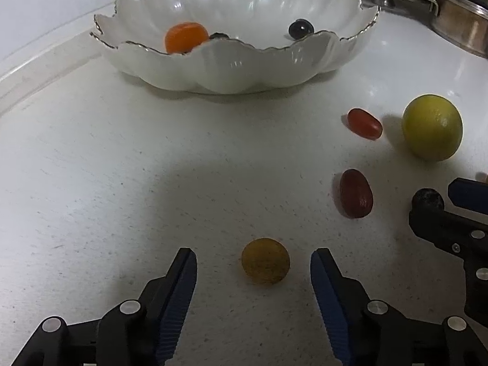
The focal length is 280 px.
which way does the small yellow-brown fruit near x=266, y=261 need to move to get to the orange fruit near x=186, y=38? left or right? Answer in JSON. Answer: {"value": "left"}
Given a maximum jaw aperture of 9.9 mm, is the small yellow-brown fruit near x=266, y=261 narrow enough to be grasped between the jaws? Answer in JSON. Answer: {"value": false}
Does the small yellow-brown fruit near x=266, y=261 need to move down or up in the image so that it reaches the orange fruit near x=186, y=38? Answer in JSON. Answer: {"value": "up"}
